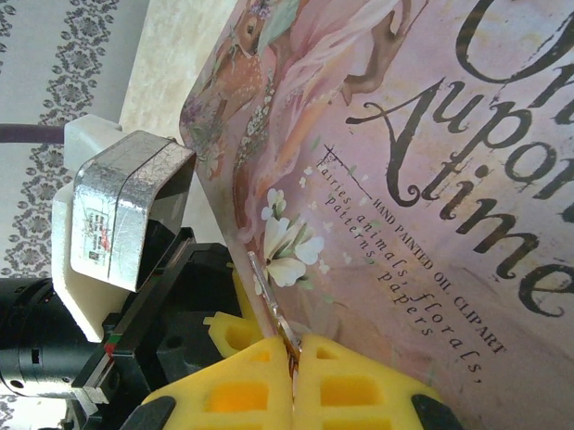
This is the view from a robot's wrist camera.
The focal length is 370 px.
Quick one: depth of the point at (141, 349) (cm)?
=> About 12.6 cm
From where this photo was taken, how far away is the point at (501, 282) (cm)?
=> About 7.1 cm
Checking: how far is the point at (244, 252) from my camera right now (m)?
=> About 0.136 m
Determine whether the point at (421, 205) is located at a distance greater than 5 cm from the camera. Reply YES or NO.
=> YES
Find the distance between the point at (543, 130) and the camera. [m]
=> About 0.071 m
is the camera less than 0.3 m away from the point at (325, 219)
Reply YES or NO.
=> YES
